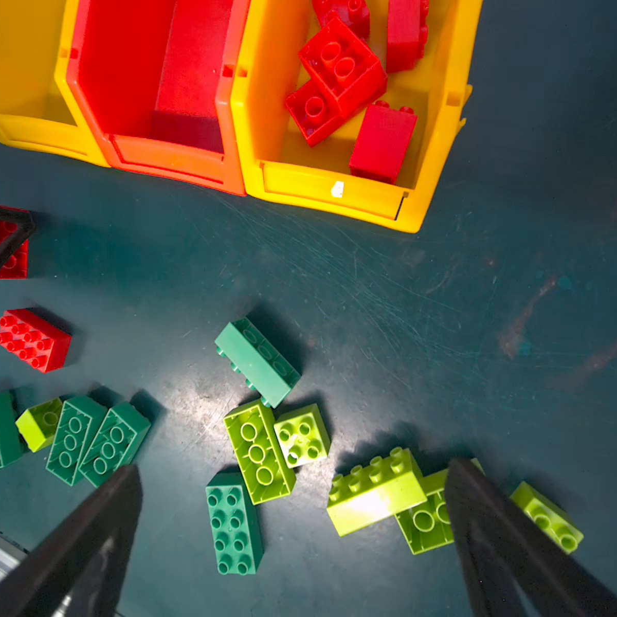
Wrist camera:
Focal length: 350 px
The estimated depth of the yellow bin located at (296, 174) from the camera is 9 in.
